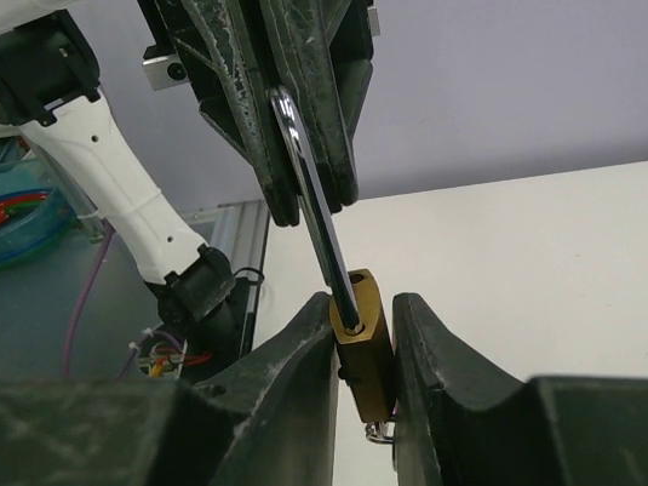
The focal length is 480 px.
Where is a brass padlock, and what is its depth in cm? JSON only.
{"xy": [367, 352], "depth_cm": 11.1}
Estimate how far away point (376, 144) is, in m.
0.782
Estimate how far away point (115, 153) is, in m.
0.451
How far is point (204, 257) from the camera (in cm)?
53.2
